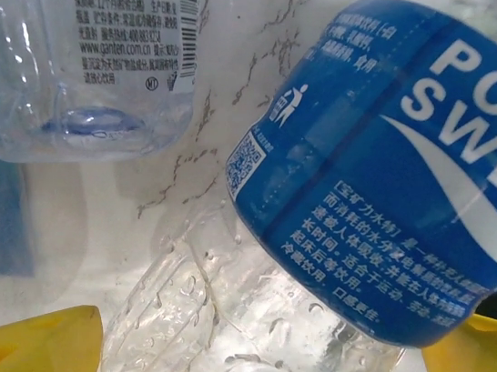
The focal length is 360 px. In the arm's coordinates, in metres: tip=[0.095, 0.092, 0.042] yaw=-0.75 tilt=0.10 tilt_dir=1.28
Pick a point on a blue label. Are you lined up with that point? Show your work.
Blue label: pixel (391, 177)
Going straight down, the gripper lands at: (268, 256)
Error right in the picture ≈ 0.022 m
Error up in the picture ≈ 0.047 m
Picture right, in the arm's axes = (cos(yaw), sin(yaw)) = (cos(-0.75), sin(-0.75)) = (0.732, -0.682)
Picture up, in the arm's axes = (-sin(yaw), cos(yaw)) = (0.682, 0.732)
Move = error right × picture right + error up × picture up = 0.022 × (0.732, -0.682) + 0.047 × (0.682, 0.732) = (0.048, 0.019) m
Goal = tip + move = (0.095, 0.092) + (0.048, 0.019) = (0.143, 0.111) m
Distance to move = √(0.048² + 0.019²) = 0.052 m
Lined up (within 0.02 m)? 0.052 ≥ 0.02, so no
